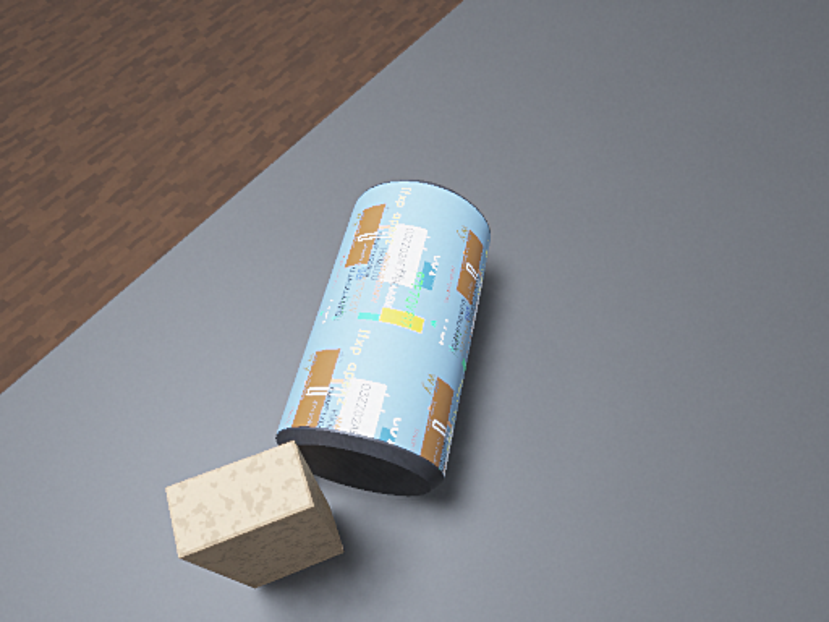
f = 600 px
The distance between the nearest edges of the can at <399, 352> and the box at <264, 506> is 0.009 m.
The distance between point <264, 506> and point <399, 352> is 0.075 m.
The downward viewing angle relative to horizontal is 61 deg.
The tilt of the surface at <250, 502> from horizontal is 0 deg.
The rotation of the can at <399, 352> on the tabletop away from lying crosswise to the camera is 78 deg.
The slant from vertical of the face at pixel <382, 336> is 88 deg.
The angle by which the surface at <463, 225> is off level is 39 deg.
